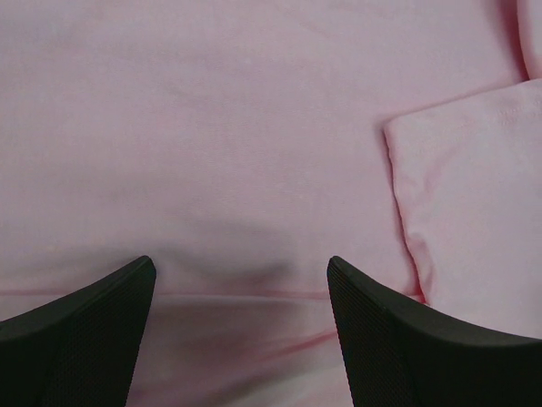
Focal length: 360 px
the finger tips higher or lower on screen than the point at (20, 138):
lower
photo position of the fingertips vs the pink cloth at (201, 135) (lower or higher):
lower
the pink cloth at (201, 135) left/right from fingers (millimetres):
left by 18
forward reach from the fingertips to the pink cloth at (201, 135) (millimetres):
55
